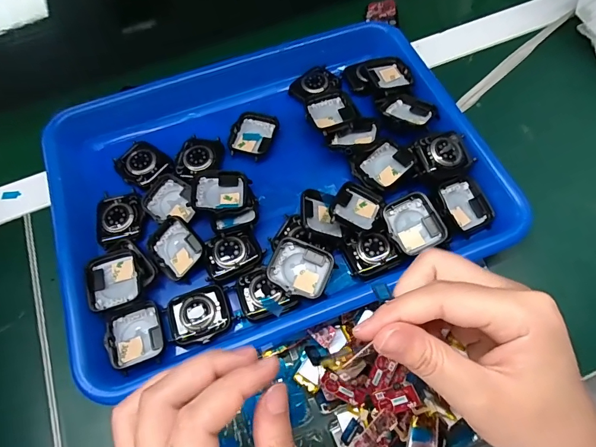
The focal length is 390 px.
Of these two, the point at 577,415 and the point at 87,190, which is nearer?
the point at 577,415

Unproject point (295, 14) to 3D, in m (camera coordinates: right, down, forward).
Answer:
(-0.008, -0.602, 1.128)

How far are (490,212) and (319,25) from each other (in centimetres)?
101.3

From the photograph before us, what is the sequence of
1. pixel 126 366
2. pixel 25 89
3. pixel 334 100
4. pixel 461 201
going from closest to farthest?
1. pixel 126 366
2. pixel 461 201
3. pixel 334 100
4. pixel 25 89

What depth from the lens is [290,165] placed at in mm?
332

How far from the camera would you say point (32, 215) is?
1.147 ft

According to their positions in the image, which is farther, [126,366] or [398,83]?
[398,83]

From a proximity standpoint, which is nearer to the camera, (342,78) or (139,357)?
(139,357)

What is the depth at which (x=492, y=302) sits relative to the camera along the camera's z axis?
0.564ft

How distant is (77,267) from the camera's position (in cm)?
28.0

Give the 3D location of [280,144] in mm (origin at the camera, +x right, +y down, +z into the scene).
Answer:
(-15, -68, 339)

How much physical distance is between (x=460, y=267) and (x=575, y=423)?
0.078m

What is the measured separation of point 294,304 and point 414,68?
9.23 inches

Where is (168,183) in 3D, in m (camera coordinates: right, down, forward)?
(-0.105, -0.032, 0.317)

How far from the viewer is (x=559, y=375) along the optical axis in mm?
165

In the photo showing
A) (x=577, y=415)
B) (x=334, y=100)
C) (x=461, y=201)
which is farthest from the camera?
(x=334, y=100)

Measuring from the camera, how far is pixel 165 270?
292 mm

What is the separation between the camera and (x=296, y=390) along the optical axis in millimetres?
271

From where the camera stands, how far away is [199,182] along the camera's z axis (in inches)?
12.19

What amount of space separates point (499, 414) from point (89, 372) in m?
0.233

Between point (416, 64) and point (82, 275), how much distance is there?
0.324 m

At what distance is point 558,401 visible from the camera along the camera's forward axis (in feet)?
0.535

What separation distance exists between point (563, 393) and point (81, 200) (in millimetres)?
331
